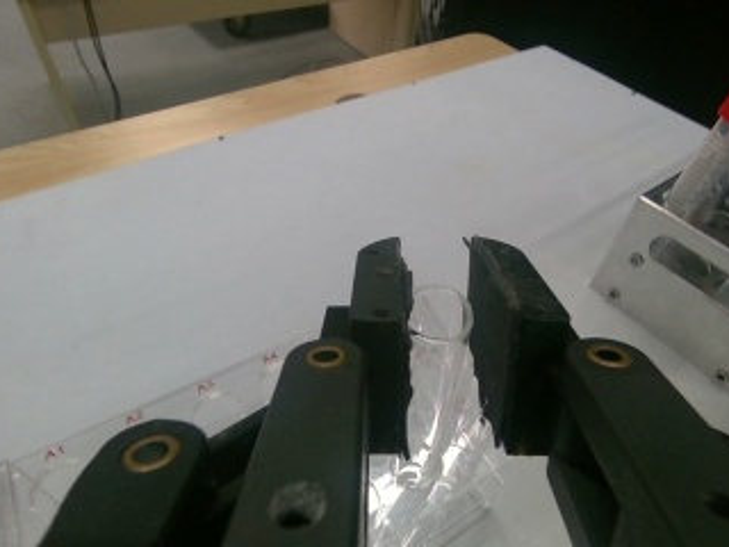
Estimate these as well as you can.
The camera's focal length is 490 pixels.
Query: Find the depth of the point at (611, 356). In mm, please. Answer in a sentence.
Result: Measured from the camera, the point at (611, 356) is 72mm away.
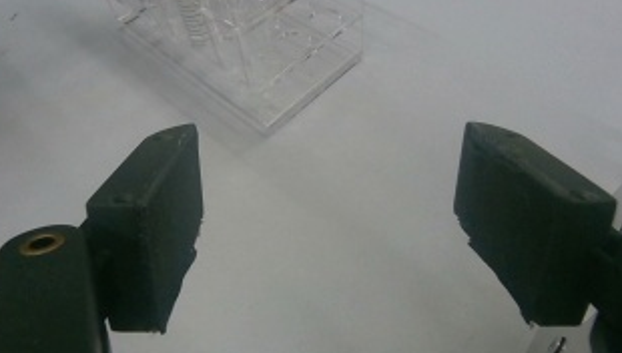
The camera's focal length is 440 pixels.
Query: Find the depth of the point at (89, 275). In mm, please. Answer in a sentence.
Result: Measured from the camera, the point at (89, 275) is 63mm away.
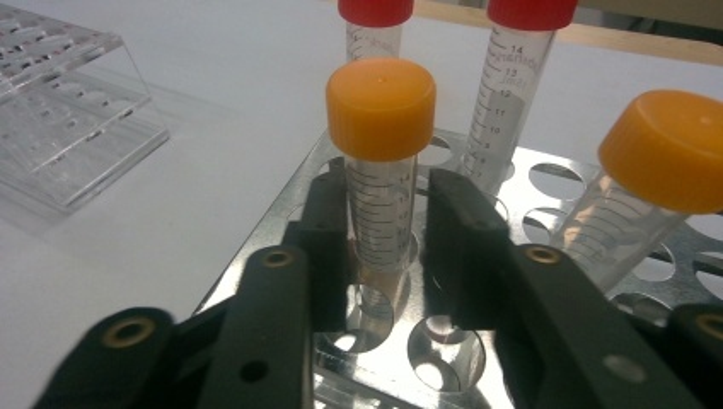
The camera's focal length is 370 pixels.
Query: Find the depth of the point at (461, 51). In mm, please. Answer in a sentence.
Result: Measured from the camera, the point at (461, 51) is 336mm away.
